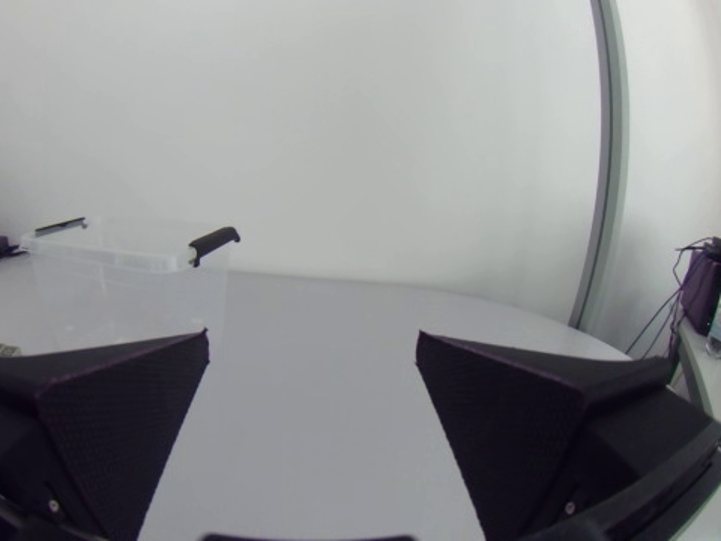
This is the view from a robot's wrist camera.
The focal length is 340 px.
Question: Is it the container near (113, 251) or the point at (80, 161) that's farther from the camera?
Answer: the point at (80, 161)

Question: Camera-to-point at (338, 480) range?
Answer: 27.1 cm

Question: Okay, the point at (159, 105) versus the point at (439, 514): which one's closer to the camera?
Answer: the point at (439, 514)

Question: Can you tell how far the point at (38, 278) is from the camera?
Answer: 29.5 cm

